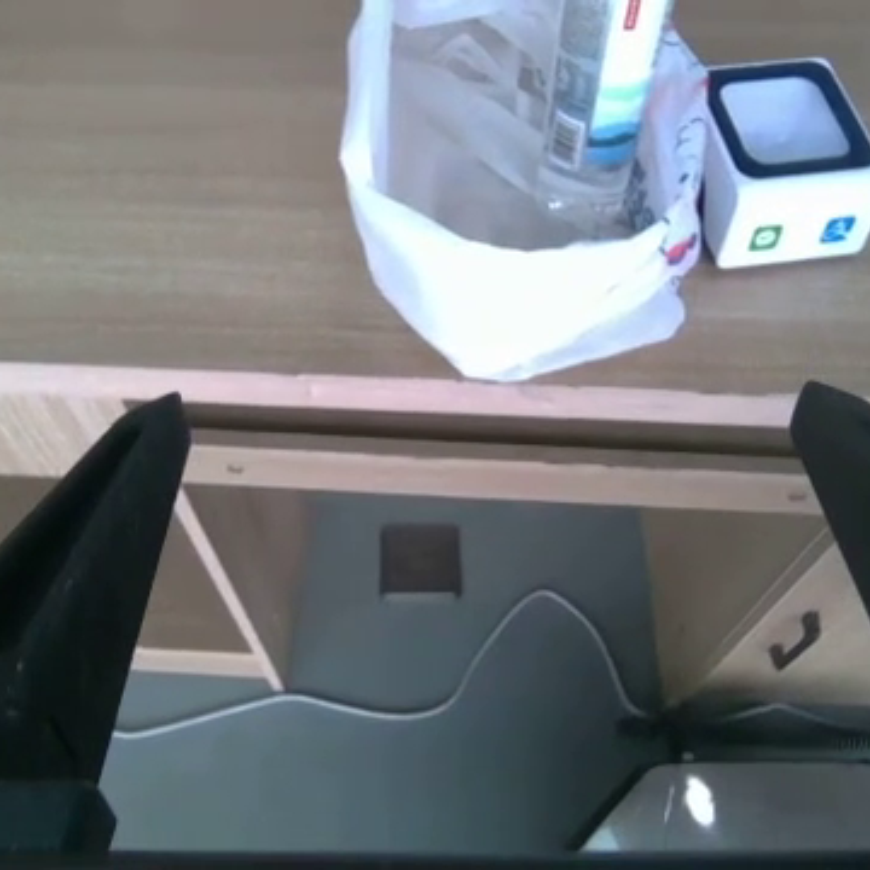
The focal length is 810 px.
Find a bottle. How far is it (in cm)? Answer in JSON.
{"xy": [610, 49], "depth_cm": 38.7}
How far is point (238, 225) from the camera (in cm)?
48.2
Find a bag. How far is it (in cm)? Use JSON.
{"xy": [523, 312], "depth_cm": 36.1}
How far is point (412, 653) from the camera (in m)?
1.025
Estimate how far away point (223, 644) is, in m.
0.918
